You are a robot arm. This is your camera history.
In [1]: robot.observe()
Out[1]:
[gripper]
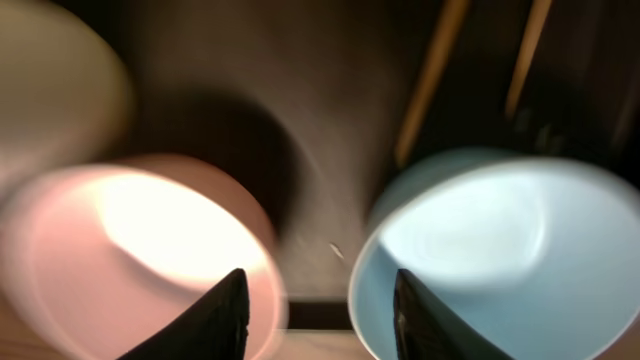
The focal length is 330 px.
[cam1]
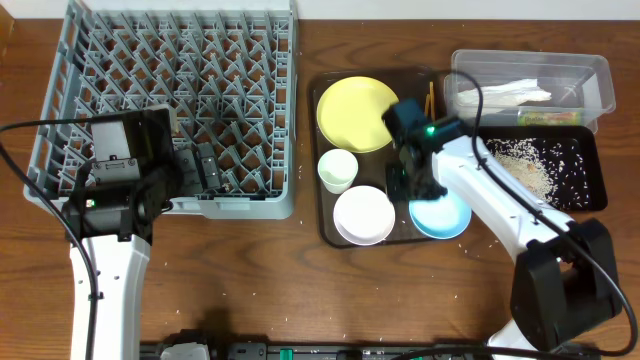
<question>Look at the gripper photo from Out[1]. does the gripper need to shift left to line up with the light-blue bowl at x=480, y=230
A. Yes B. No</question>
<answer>B.</answer>
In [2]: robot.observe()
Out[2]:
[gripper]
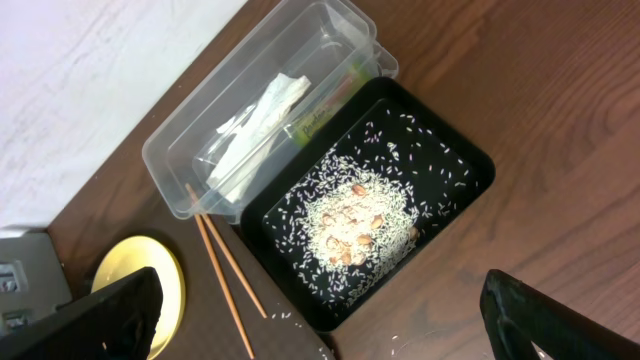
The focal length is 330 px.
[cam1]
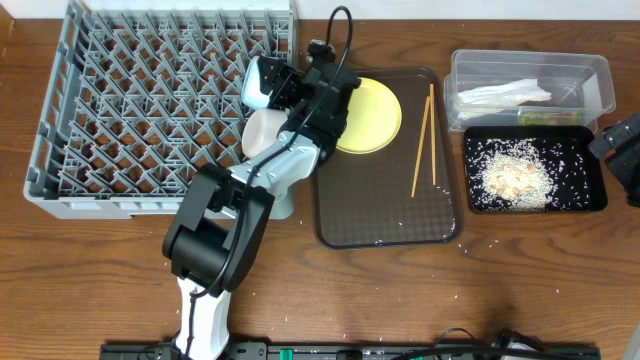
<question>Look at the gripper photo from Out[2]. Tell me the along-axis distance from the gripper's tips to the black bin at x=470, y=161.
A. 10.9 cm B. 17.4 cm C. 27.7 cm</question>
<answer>C.</answer>
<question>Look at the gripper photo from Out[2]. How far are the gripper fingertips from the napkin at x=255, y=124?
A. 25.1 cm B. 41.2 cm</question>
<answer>B.</answer>
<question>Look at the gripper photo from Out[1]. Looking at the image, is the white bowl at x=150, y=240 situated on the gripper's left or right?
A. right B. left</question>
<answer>B.</answer>
